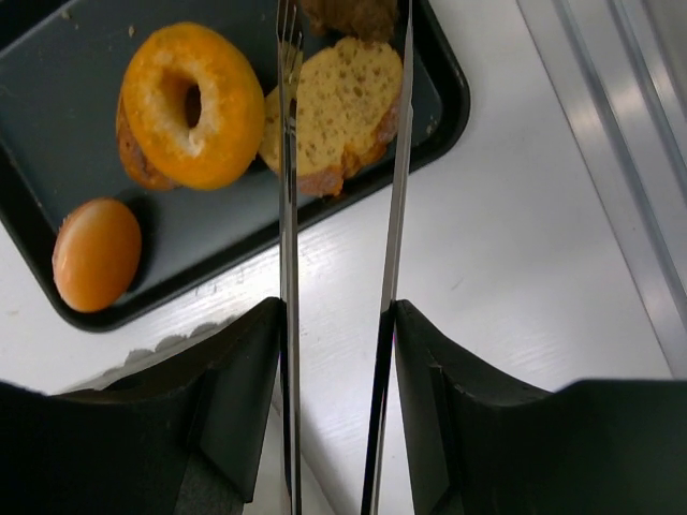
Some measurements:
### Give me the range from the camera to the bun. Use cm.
The camera is 28.9 centimeters from the bun.

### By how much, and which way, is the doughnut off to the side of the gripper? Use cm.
Should be 9.7 centimeters left.

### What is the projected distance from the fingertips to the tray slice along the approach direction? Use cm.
16.6 centimeters forward.

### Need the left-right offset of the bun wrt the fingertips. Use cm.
My estimate is 17.2 centimeters left.

